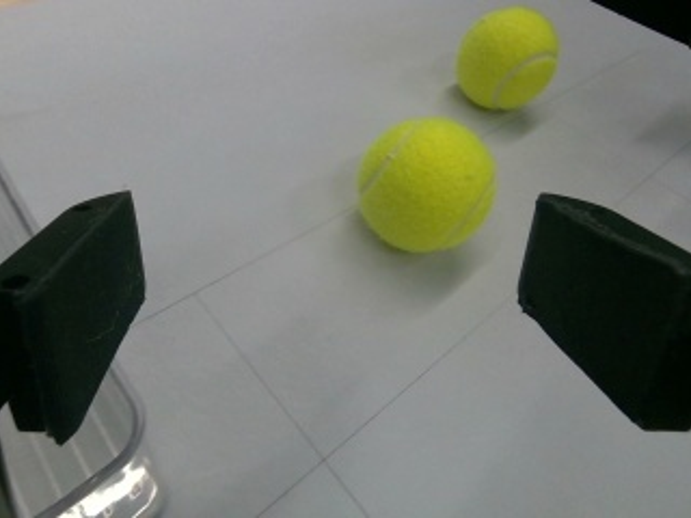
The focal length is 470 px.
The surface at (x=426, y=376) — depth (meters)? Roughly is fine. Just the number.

0.21

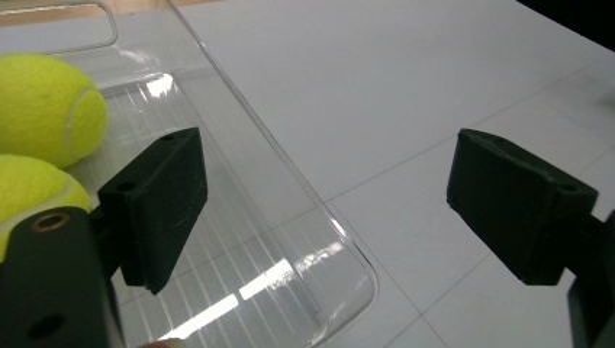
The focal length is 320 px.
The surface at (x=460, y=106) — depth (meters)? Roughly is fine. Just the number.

0.32

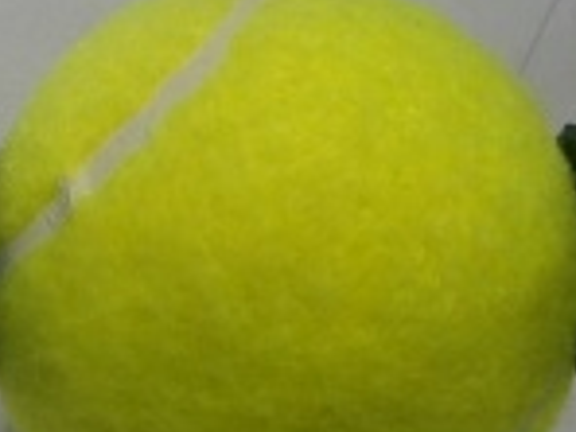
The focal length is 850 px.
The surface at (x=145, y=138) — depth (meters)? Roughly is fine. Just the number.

0.08

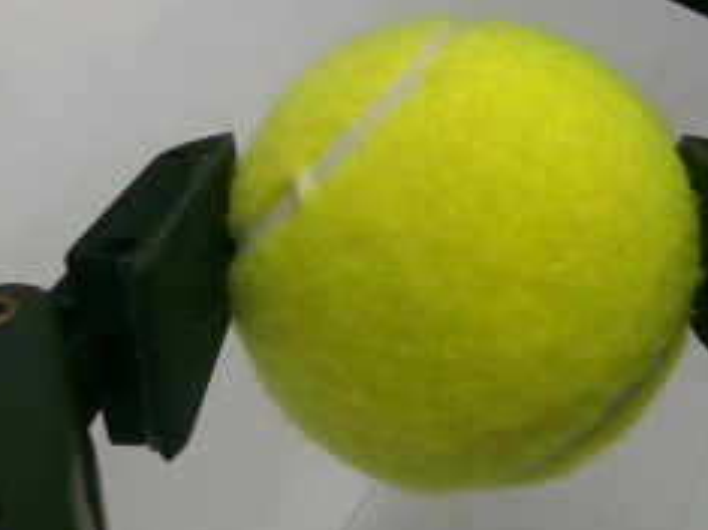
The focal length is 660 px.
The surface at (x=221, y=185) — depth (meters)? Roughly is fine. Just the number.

0.10

